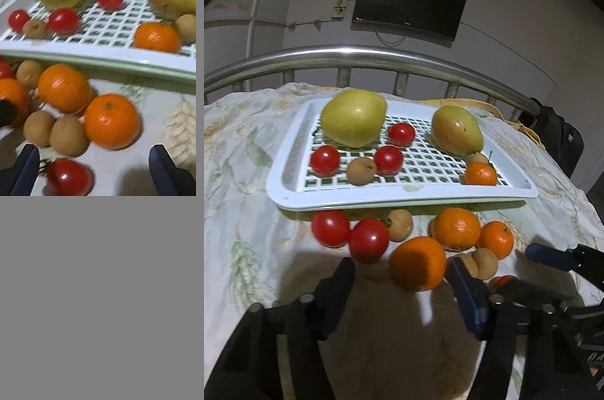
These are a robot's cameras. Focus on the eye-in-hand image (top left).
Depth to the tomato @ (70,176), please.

The range from the camera to the tomato @ (70,176) is 120 mm.

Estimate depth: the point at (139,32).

The depth at the point at (139,32) is 174 mm.

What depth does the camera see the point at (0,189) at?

From the lens, the point at (0,189) is about 74 mm away.

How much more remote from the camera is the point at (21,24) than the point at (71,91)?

Depth-wise, the point at (21,24) exceeds the point at (71,91) by 86 mm.

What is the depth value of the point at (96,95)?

Relative to the camera, the point at (96,95) sits at a depth of 180 mm.

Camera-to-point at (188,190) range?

The depth of the point at (188,190) is 77 mm.

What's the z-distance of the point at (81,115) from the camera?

The point at (81,115) lies at roughly 167 mm from the camera.

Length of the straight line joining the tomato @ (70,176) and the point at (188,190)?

In the real scene, the tomato @ (70,176) and the point at (188,190) are separated by 68 mm, point to point.

